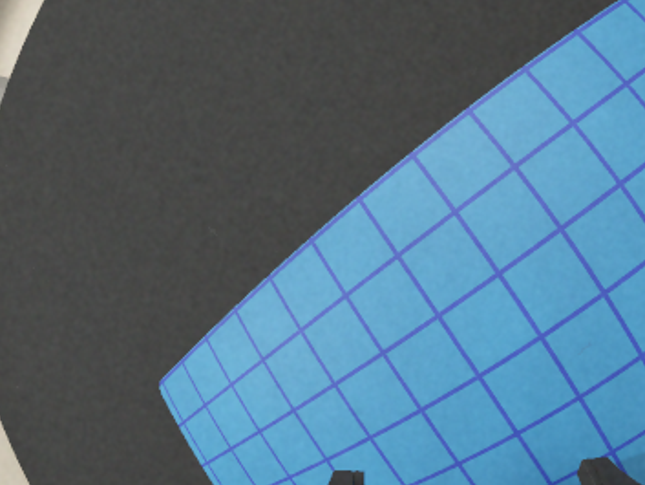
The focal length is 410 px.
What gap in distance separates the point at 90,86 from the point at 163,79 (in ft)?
0.464

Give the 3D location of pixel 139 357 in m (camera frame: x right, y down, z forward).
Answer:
(-0.149, 0.087, 0.295)

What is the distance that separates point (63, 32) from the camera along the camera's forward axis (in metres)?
0.432

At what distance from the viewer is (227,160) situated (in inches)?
9.69

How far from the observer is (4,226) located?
0.505m

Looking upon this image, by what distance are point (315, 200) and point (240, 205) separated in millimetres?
52

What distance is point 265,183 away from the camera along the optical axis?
0.754ft

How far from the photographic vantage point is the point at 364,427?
195mm

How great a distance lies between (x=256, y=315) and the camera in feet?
0.756

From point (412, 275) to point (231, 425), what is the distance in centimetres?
15.7

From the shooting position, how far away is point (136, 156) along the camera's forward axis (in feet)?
0.984

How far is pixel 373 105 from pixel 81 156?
0.312 meters

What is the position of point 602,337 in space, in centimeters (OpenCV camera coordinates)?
(11.7, 3.9, 13.9)

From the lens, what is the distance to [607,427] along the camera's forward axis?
0.440 feet

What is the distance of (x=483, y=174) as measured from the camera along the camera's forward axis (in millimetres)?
168

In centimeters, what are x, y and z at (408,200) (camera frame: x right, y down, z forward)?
(4.0, -2.0, 18.6)
